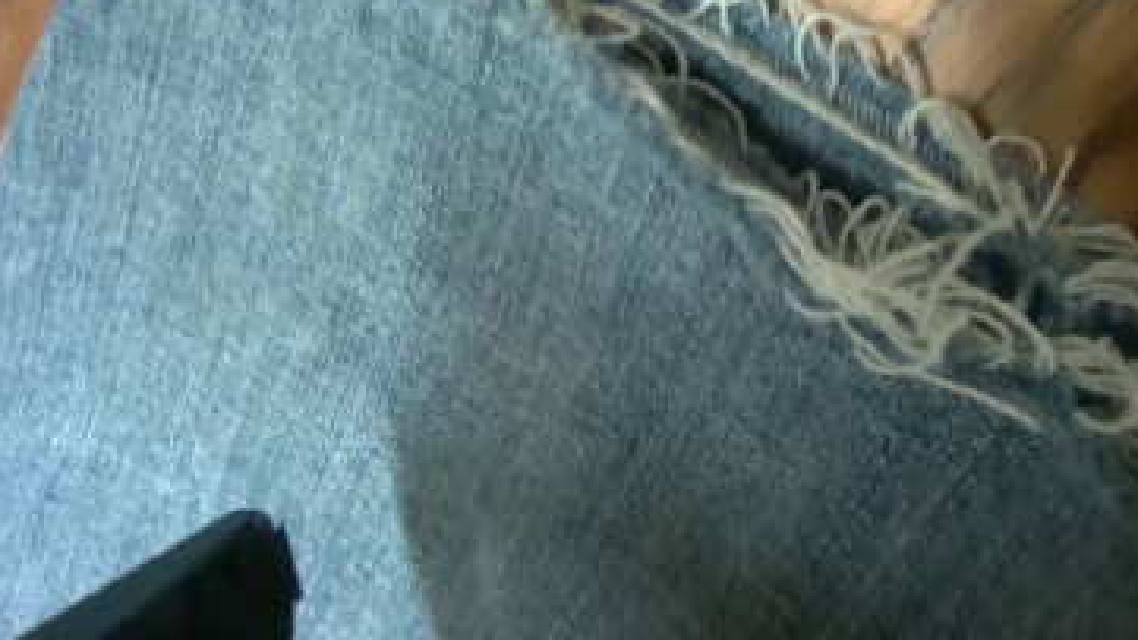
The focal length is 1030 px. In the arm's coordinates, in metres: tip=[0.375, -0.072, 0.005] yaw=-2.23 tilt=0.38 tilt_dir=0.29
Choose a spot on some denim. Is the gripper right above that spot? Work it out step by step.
Denim: pixel (373, 297)
Spot straight below the gripper: (704, 542)
Offset right in the image ≈ -0.040 m
Offset up in the image ≈ 0.020 m
Image right, in the arm's axes = (cos(yaw), sin(yaw)) = (cos(-2.23), sin(-2.23)) = (-0.612, -0.790)
Image up, in the arm's axes = (-sin(yaw), cos(yaw)) = (0.790, -0.612)
Move = offset right × image right + offset up × image up = -0.040 × (-0.612, -0.790) + 0.020 × (0.790, -0.612) = (0.040, 0.019) m
Goal = tip + move = (0.375, -0.072) + (0.040, 0.019) = (0.415, -0.053) m
Length of the move = √(0.040² + 0.019²) = 0.044 m
Lined up (within 0.02 m)? 0.044 ≥ 0.02, so no
